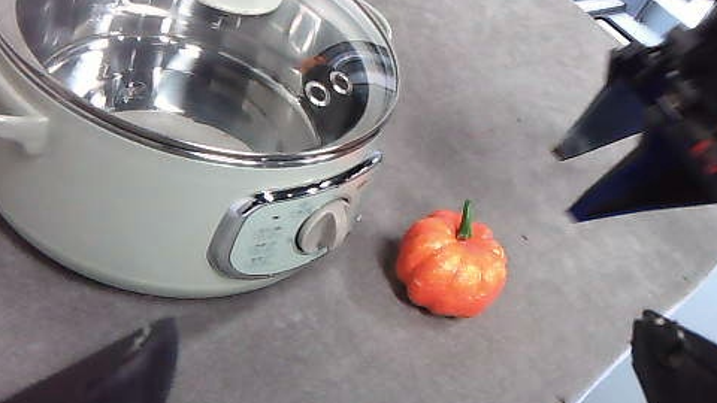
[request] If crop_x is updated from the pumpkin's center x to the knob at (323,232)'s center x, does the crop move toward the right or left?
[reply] left
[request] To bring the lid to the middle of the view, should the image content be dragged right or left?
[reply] right
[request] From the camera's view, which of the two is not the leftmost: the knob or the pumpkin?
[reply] the pumpkin
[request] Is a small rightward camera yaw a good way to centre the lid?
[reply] no
